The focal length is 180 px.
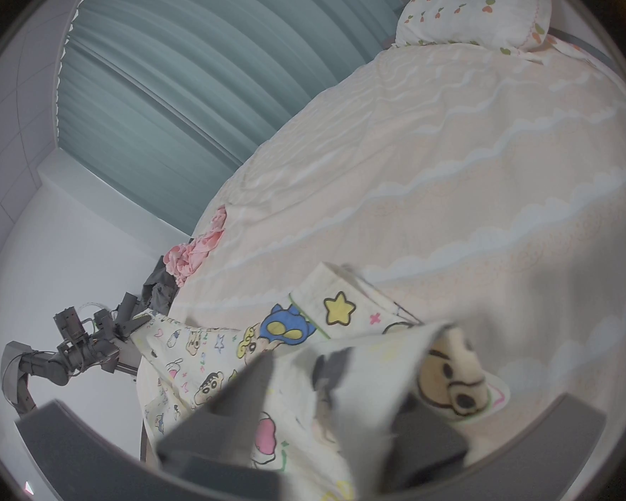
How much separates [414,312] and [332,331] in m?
0.062

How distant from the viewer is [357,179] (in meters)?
0.192

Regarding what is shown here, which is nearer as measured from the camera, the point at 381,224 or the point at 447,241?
the point at 447,241

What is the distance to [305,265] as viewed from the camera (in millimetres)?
183

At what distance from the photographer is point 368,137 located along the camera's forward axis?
22.3 cm

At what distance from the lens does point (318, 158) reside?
0.300 m

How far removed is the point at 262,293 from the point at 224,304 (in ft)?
0.331

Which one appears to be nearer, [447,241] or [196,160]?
[447,241]

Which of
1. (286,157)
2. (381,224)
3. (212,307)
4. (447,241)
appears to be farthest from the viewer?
(286,157)

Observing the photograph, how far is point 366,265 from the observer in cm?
13.5

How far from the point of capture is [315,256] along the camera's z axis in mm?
178

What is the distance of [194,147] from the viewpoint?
1.265 m

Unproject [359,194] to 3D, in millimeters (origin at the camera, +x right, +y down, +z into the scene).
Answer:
(47, -56, 179)

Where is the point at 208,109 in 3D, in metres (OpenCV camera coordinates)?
(-0.748, -1.035, 1.016)

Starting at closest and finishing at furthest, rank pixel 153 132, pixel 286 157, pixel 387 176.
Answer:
pixel 387 176, pixel 286 157, pixel 153 132

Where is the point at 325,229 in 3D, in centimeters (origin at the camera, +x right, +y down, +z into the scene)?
(1.3, -2.1, 18.8)

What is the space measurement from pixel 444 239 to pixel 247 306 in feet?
0.706

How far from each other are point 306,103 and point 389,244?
1295 millimetres

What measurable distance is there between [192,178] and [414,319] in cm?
204.1

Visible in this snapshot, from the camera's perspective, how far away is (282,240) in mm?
235

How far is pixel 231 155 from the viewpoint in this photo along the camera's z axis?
134.9 centimetres

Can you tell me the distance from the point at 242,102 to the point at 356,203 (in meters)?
1.369

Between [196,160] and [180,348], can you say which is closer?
[180,348]
